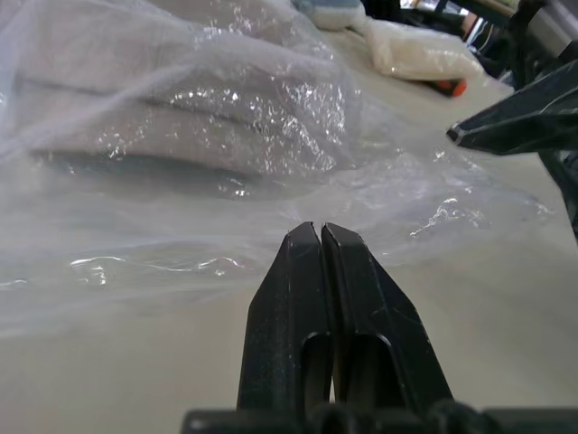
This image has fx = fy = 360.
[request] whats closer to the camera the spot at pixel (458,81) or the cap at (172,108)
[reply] the cap at (172,108)
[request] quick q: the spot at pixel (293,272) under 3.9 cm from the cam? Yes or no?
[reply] no
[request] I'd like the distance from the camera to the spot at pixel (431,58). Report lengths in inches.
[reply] 15.6 in
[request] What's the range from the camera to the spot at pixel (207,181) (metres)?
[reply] 0.167 m
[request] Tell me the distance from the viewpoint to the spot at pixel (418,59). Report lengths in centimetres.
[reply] 39.4 cm
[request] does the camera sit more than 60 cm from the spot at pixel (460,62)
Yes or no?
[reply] no
